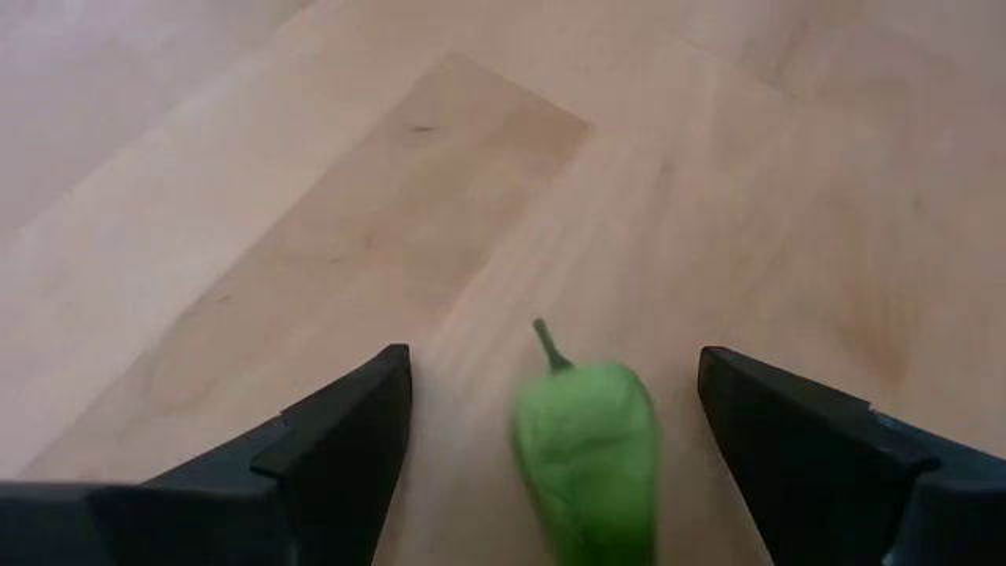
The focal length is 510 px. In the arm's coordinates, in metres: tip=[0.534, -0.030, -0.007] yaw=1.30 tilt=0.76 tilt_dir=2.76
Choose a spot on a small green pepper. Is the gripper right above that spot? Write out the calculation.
Small green pepper: at (585, 448)
Going straight down, the gripper lands at: (554, 378)
Gap right in the picture ≈ 0.004 m
Gap up in the picture ≈ -0.015 m
Picture right, in the arm's axes = (cos(yaw), sin(yaw)) = (cos(1.30), sin(1.30)) = (0.267, 0.964)
Picture up, in the arm's axes = (-sin(yaw), cos(yaw)) = (-0.964, 0.267)
Move = gap right × picture right + gap up × picture up = 0.004 × (0.267, 0.964) + (-0.015) × (-0.964, 0.267) = (0.016, 0.000) m
New position = tip + move = (0.534, -0.030) + (0.016, 0.000) = (0.550, -0.030) m
Distance to move = √(0.016² + 0.000²) = 0.016 m
Lined up (within 0.02 m)? 0.016 < 0.02, so yes
